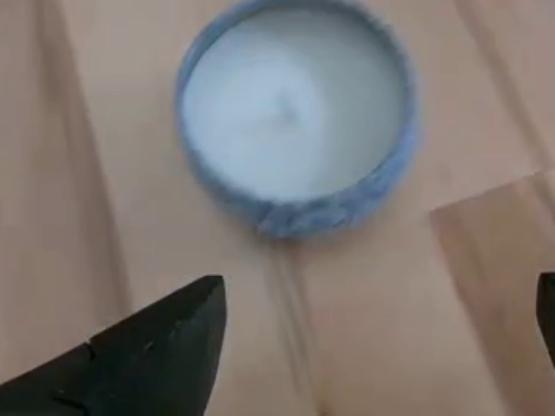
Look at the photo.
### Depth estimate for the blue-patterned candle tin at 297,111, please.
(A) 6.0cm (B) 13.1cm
(B)

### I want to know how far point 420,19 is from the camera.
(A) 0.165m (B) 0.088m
(A)

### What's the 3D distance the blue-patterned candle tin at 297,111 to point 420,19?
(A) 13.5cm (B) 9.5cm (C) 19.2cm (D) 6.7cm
(D)

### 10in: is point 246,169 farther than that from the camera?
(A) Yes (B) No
(B)

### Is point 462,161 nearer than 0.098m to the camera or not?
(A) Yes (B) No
(B)

